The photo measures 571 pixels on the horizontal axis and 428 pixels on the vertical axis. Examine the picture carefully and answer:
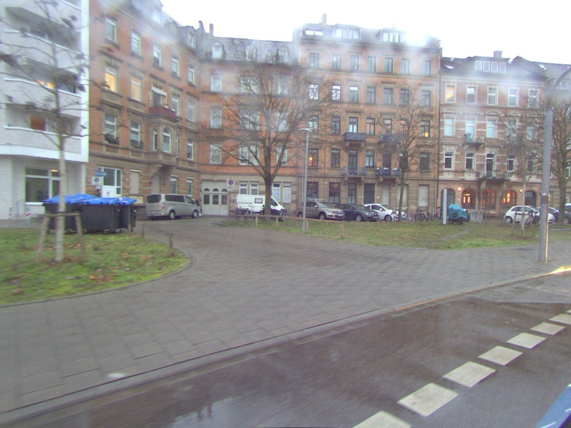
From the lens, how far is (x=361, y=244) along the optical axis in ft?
39.0

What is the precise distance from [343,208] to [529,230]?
1127 centimetres

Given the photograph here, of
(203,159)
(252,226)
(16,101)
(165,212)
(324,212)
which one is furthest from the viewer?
(203,159)

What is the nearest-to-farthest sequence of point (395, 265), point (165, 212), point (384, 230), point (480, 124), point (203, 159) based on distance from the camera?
point (395, 265) < point (384, 230) < point (165, 212) < point (203, 159) < point (480, 124)

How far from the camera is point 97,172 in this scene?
24384 millimetres

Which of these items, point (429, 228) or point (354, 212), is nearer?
point (429, 228)

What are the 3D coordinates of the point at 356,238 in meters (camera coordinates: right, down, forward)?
(2.77, 0.91, 13.74)

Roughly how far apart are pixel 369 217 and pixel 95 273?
68.7 ft

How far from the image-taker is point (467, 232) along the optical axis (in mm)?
18393

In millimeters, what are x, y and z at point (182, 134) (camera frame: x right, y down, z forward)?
(-9970, -7425, 34715)

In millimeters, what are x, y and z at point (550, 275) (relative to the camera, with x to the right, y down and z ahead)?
(6186, 1373, 8087)

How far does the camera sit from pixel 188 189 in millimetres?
36964

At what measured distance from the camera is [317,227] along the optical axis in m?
19.0

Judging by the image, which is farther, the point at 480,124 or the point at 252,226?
the point at 480,124

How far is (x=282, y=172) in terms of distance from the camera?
38059 mm

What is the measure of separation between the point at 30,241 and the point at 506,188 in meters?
43.9

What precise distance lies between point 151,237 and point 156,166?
17.9 meters

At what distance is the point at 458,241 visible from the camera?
14.0 m

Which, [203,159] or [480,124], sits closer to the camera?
[203,159]

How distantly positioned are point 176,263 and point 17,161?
68.3 feet

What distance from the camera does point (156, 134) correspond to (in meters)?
32.3

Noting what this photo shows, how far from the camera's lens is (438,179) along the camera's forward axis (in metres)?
39.4

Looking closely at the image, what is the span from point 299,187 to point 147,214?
16548mm
